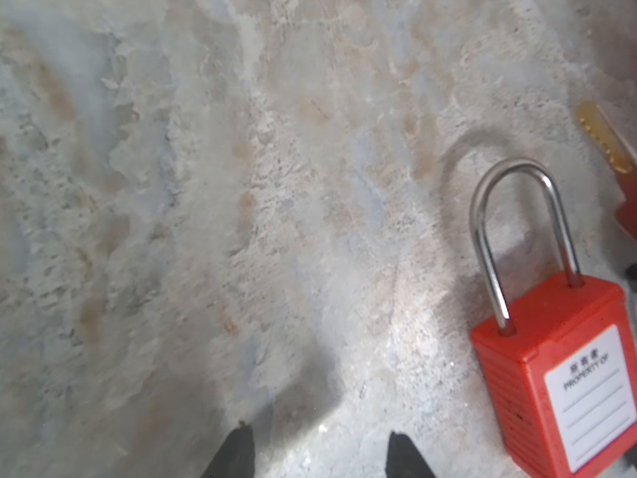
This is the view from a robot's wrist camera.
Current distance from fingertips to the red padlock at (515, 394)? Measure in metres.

0.059 m

